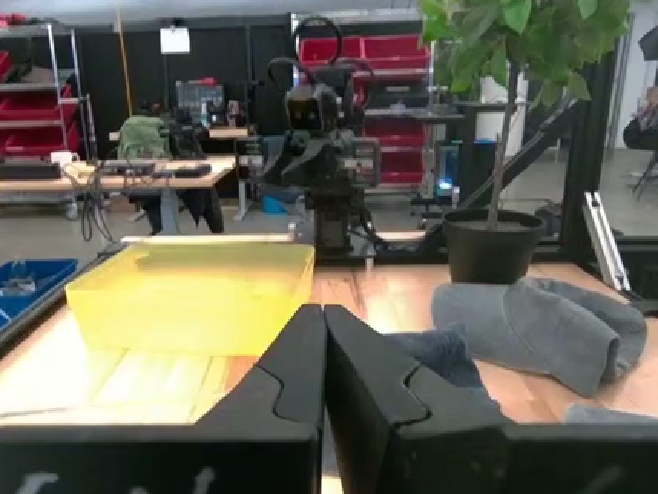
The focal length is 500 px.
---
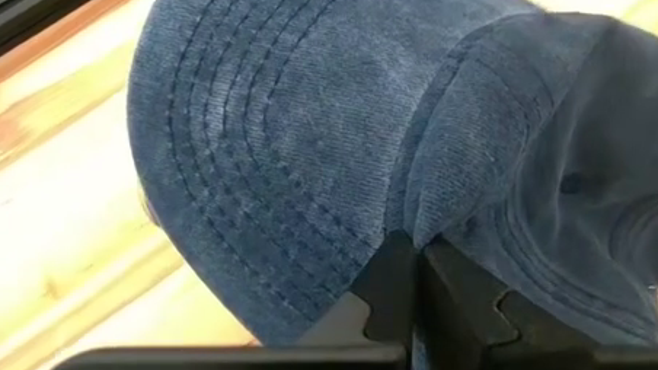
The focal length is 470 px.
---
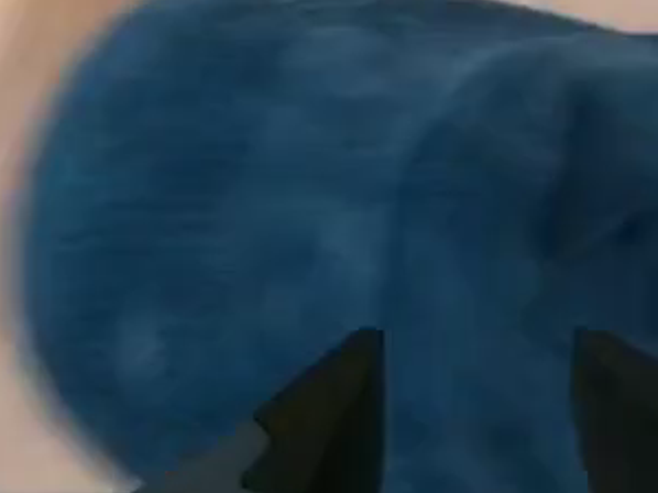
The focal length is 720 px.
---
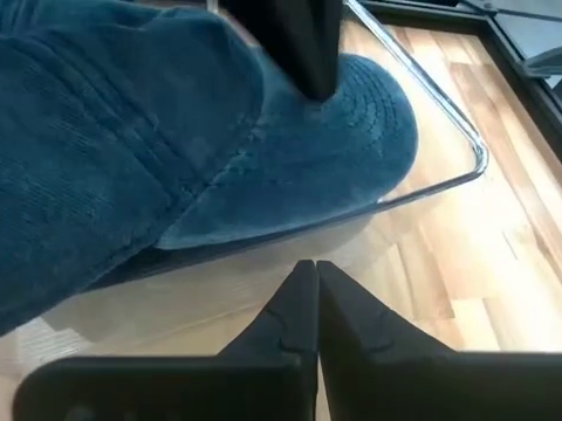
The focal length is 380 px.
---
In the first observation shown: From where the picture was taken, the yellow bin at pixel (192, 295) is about 50.5 cm away.
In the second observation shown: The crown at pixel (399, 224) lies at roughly 10.1 cm from the camera.
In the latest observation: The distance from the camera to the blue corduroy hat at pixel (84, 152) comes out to 9.7 cm.
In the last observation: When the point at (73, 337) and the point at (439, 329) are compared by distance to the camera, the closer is the point at (73, 337).
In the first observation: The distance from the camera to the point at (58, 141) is 419.0 cm.
